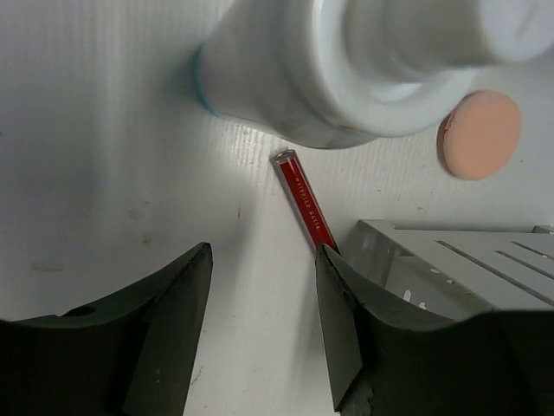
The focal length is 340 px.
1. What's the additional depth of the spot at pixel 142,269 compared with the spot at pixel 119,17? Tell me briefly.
My estimate is 0.039 meters.
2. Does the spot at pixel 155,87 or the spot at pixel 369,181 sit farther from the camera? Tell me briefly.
The spot at pixel 369,181, I'd say.
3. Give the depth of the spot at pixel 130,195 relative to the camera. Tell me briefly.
The depth is 0.176 meters.
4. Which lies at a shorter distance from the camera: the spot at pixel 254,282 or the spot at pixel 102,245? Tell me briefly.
It looks like the spot at pixel 102,245 is nearer.
